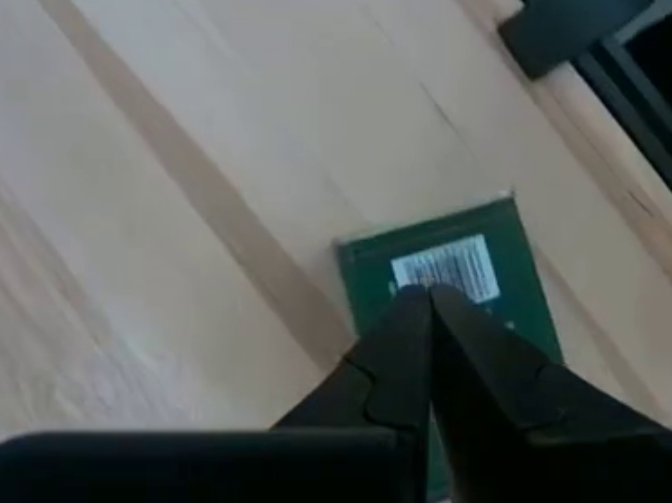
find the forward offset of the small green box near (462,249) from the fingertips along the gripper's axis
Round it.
6 cm
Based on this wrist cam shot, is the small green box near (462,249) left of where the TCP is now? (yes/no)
No
